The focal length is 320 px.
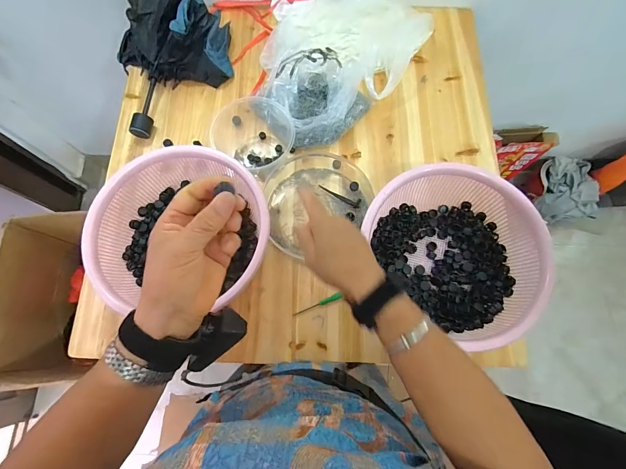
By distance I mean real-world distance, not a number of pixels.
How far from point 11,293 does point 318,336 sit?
104.8cm

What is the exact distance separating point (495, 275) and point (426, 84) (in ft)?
1.387

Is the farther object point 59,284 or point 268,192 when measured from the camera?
point 59,284

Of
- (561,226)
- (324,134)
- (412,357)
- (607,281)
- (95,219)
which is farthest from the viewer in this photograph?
(561,226)

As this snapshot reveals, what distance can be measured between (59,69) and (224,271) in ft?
4.762

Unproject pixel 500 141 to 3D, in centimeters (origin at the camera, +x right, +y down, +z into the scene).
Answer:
(67.5, -33.6, 115.6)

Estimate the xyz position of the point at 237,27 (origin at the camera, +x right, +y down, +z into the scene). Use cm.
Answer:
(-17.3, -47.6, 73.6)

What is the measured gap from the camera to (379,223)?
1.812ft

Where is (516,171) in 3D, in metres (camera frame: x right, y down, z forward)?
(0.830, -0.259, 1.308)

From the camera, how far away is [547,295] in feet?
1.514

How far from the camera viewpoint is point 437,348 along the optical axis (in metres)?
0.308

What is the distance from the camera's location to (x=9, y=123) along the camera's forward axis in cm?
121.5

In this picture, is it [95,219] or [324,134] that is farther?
[324,134]

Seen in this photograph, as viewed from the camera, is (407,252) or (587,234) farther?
(587,234)

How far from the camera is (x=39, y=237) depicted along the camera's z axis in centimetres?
104.3

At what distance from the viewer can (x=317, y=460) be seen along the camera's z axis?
209mm

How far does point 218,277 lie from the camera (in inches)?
12.03

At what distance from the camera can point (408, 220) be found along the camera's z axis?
0.577 m

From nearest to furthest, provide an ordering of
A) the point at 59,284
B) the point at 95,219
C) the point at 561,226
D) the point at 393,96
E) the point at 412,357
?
the point at 412,357 < the point at 95,219 < the point at 393,96 < the point at 59,284 < the point at 561,226

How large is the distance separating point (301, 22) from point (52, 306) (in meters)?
1.170

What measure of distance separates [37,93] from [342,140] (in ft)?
4.266

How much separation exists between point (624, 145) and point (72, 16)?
2.165m

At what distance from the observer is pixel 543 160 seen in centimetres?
128.7
